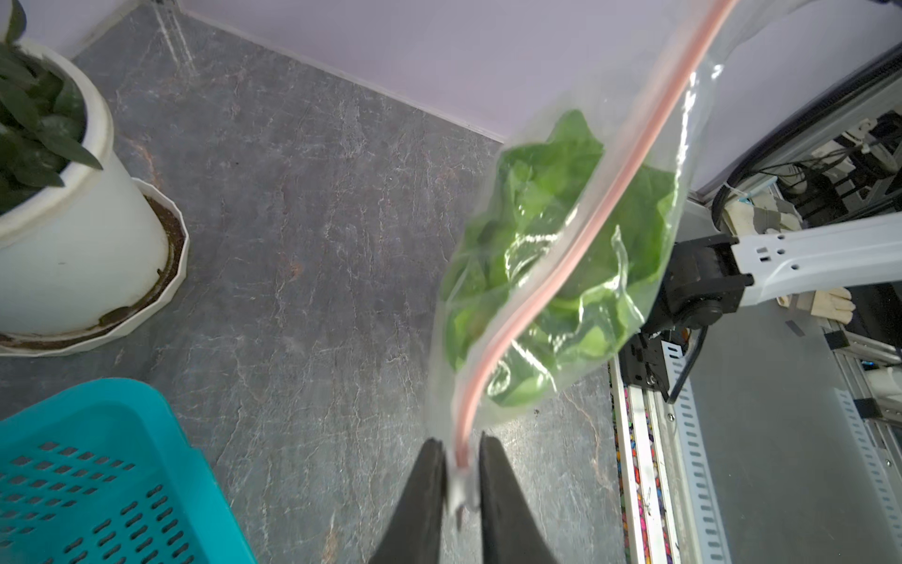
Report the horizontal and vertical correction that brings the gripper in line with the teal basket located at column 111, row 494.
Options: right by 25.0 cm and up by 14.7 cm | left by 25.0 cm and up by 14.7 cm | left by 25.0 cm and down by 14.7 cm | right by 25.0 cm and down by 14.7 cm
left by 25.0 cm and down by 14.7 cm
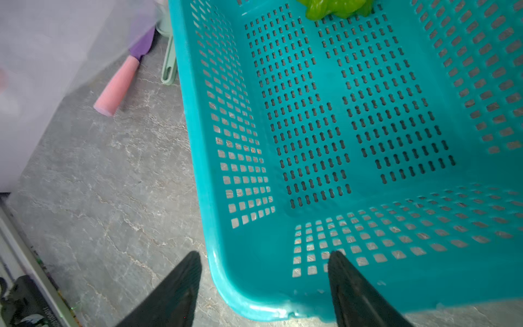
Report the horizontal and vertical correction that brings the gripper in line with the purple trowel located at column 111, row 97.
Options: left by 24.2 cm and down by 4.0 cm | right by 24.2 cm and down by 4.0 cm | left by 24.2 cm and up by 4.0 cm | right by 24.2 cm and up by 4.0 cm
left by 24.2 cm and up by 4.0 cm
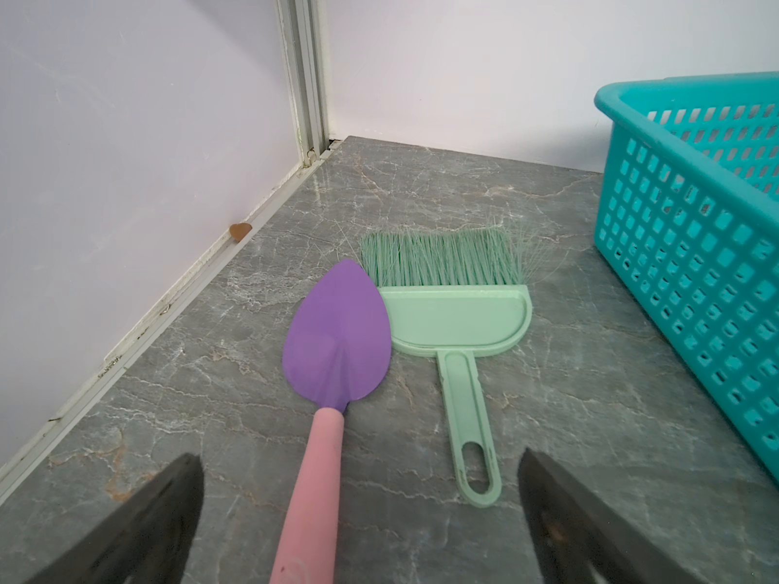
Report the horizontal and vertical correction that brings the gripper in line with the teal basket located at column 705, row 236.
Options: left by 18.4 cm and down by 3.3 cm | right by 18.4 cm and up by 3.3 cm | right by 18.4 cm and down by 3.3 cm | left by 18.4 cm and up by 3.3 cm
right by 18.4 cm and up by 3.3 cm
